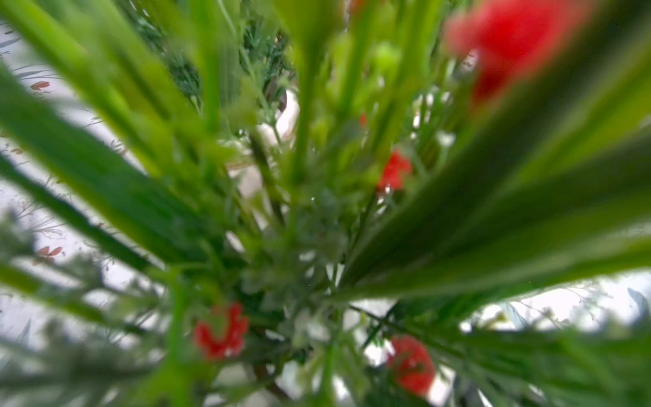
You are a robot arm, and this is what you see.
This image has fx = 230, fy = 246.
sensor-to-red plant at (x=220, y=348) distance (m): 0.099
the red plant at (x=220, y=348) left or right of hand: left
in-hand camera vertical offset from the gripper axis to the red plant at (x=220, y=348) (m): 0.009 down
